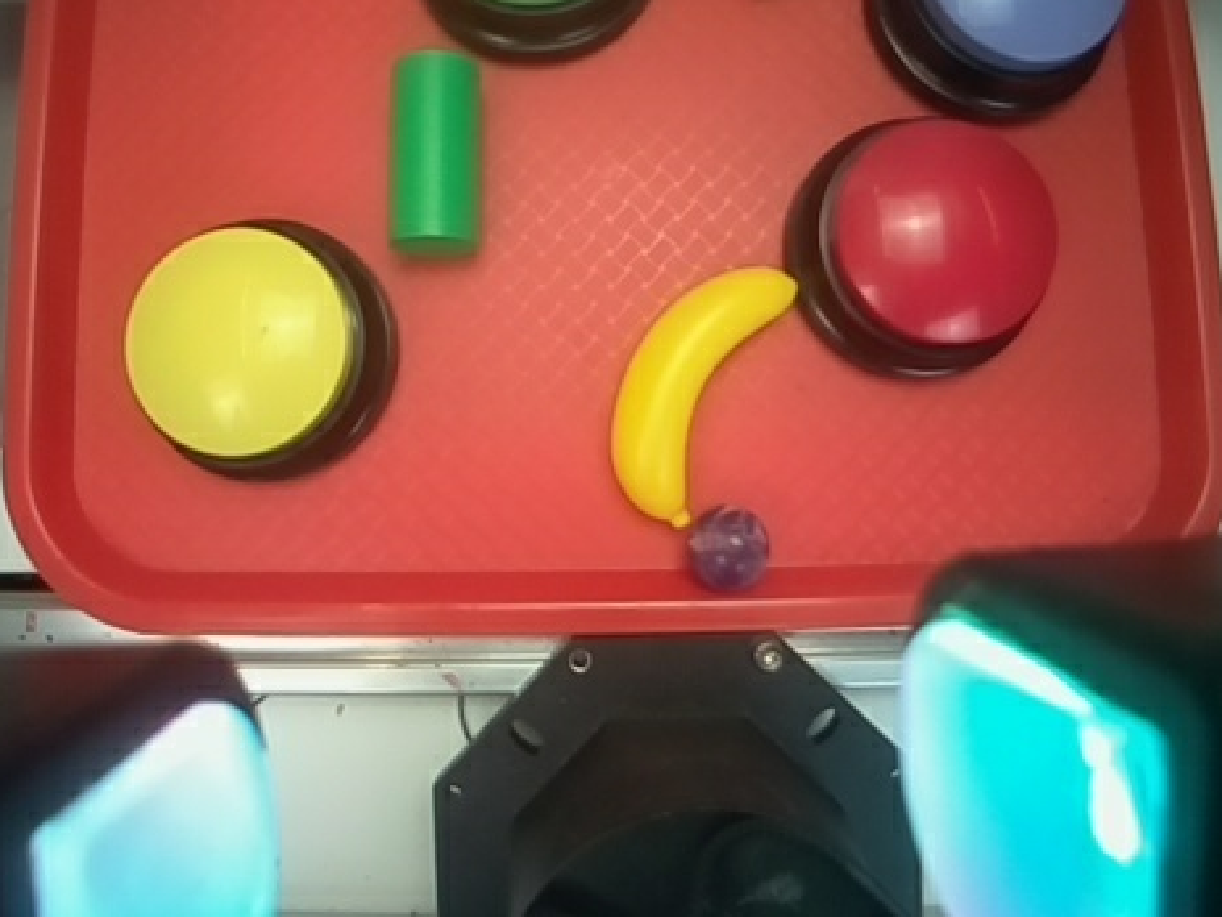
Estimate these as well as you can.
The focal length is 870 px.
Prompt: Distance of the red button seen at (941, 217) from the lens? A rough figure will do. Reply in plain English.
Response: The red button seen at (941, 217) has a depth from the camera of 265 millimetres.

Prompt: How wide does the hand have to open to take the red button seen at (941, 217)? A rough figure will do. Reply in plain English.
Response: The true width of the red button seen at (941, 217) is 73 millimetres.

